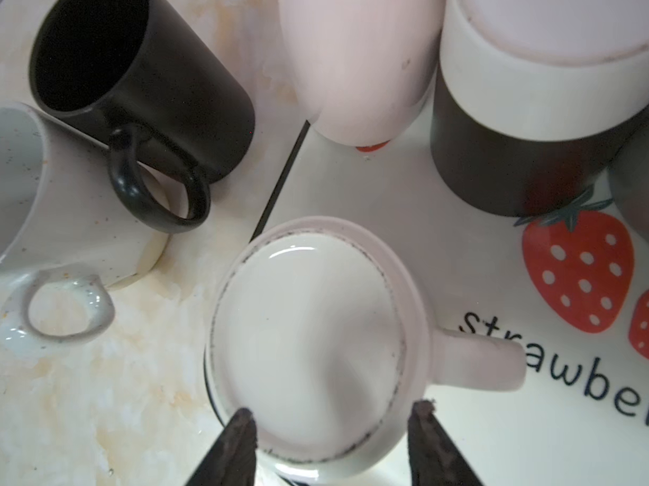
**Question:** To line the white mug seen at 28,218 up vertically with the black mug seen at 127,75 in the picture, must the white mug seen at 28,218 slide to the left?
**Answer:** no

**Question:** If the gripper moved a little to the left in this view, would it get closer to the white mug seen at 28,218?
**Answer:** yes

**Question:** Would pushing the black mug seen at 127,75 toward the gripper mean moving it rightward in the camera's view?
**Answer:** yes

